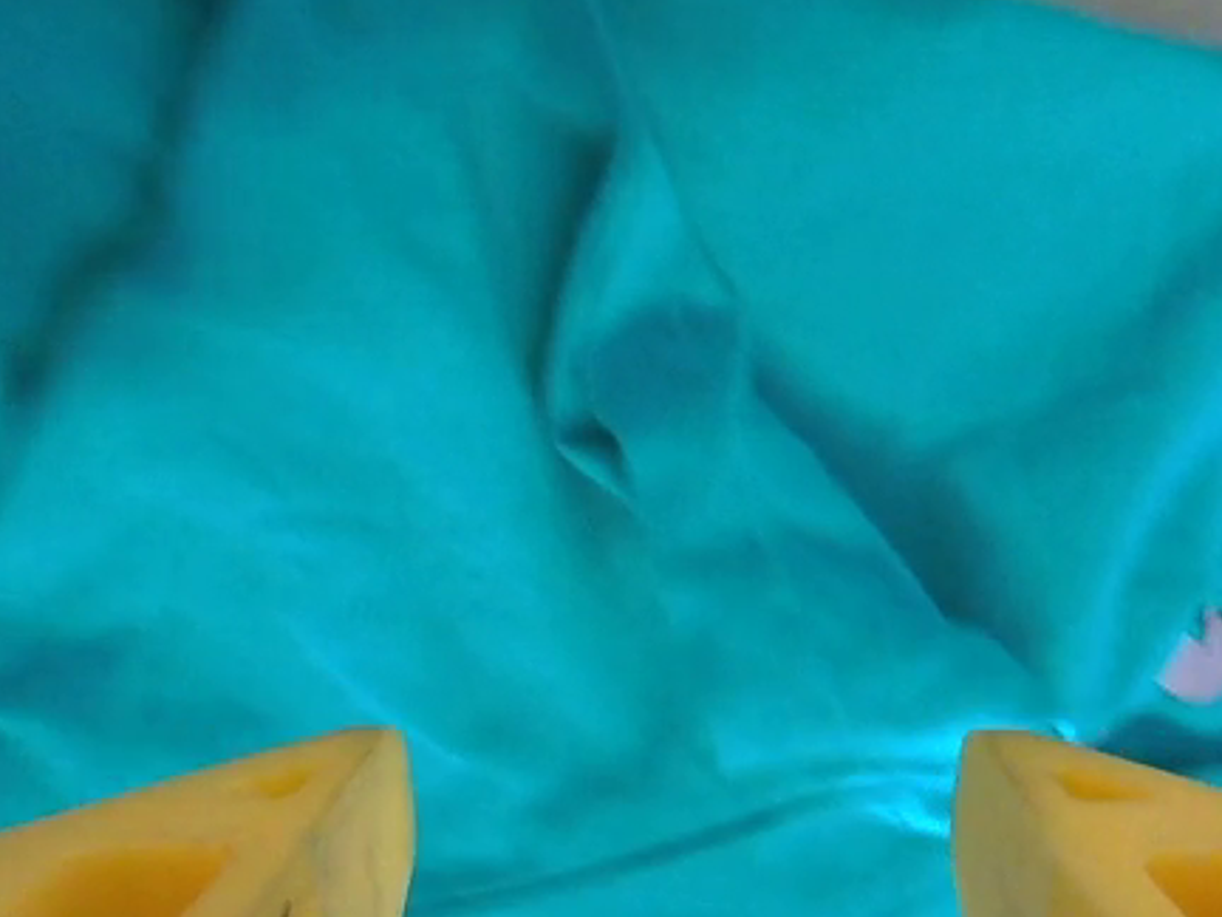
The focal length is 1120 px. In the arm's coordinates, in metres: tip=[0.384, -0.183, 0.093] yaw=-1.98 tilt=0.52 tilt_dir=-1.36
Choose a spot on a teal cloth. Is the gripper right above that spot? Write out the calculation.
Teal cloth: at (677, 366)
Going straight down, the gripper lands at: (486, 489)
Error right in the image ≈ 0.030 m
Error up in the image ≈ 0.014 m
Image right, in the arm's axes = (cos(yaw), sin(yaw)) = (cos(-1.98), sin(-1.98)) = (-0.398, -0.917)
Image up, in the arm's axes = (-sin(yaw), cos(yaw)) = (0.917, -0.398)
Move = error right * image right + error up * image up = 0.030 * (-0.398, -0.917) + 0.014 * (0.917, -0.398) = (0.001, -0.033) m
Goal = tip + move = (0.384, -0.183) + (0.001, -0.033) = (0.385, -0.216) m
Distance to move = sqrt(0.001^2 + (-0.033)^2) = 0.033 m
Lined up (within 0.02 m)? 0.033 >= 0.02, so no
